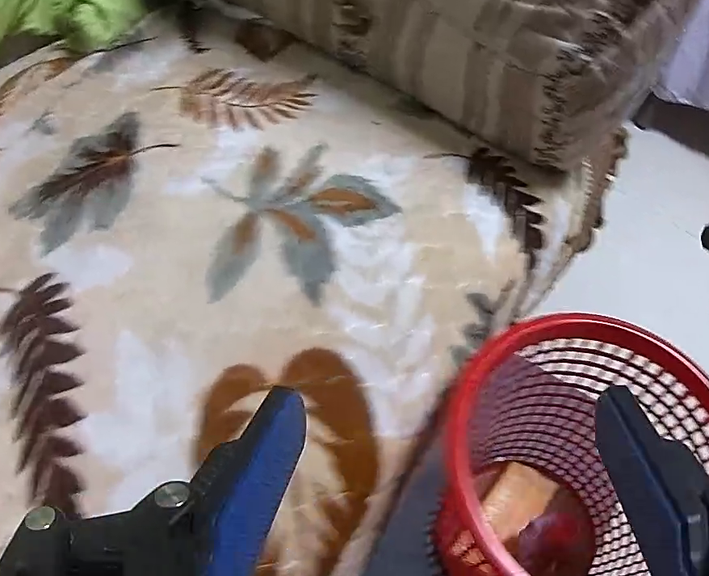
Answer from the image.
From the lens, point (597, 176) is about 53.6 centimetres away.
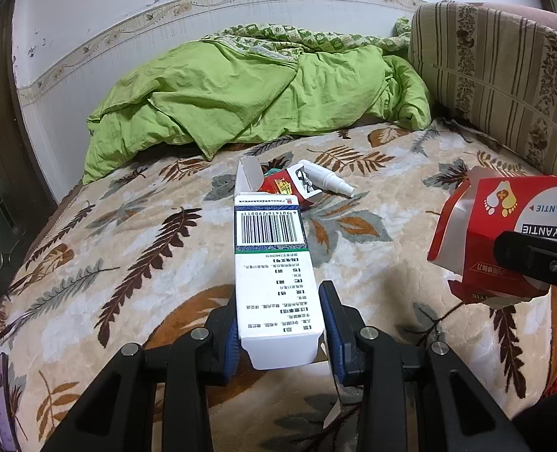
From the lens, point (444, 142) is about 44.2 centimetres away.
